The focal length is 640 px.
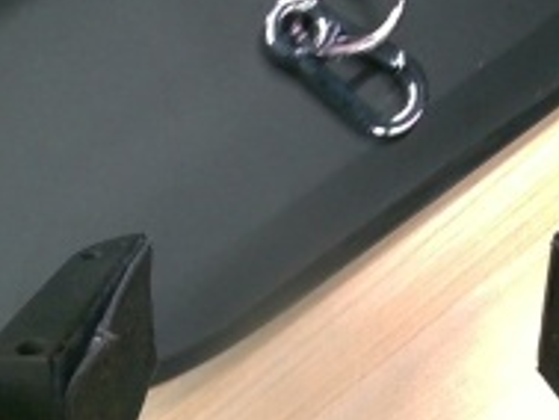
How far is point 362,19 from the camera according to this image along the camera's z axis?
0.592ft

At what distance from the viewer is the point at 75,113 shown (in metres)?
0.166

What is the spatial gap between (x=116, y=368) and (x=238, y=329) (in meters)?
0.081

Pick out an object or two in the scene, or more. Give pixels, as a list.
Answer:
- key ring [347, 60]

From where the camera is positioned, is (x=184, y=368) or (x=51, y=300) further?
(x=184, y=368)

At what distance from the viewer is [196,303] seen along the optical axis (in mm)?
165

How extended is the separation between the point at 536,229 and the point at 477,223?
1.8cm

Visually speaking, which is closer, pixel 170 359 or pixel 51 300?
pixel 51 300

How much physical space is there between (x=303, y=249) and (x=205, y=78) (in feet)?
0.171

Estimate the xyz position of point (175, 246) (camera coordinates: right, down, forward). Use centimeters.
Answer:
(-2.7, 1.0, 16.6)

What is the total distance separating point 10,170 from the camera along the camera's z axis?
0.531 ft

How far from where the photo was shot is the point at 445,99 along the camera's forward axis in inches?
7.14

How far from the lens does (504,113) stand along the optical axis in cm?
18.3

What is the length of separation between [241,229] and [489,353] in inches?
3.04

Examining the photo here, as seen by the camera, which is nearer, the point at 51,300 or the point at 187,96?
the point at 51,300

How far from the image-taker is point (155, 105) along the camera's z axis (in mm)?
169

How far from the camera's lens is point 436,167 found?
17.8cm

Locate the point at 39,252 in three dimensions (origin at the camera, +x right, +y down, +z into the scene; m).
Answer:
(-0.060, 0.011, 0.161)
